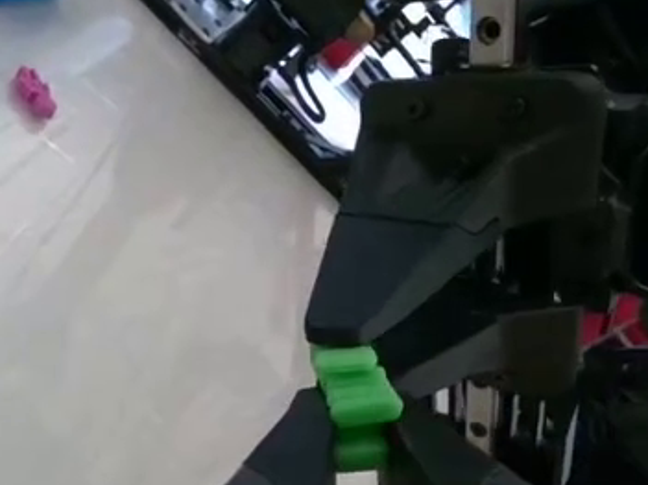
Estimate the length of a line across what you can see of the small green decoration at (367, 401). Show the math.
Real size: about 1.1 cm
Edge pixels: (329, 411), (397, 395)
Size in the image = sqrt((397 - 329)^2 + (411 - 395)^2) = 70 px
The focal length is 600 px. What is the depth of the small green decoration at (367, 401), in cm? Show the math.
Depth = focal length * real size / size in the image = 600 * 1.1 / 70 = 9.4 cm
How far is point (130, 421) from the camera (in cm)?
29.5
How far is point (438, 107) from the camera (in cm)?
15.1
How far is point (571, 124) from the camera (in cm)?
14.2
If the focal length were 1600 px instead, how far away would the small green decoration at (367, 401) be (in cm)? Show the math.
Depth = focal length * real size / size in the image = 1600 * 1.1 / 70 = 25.1 cm
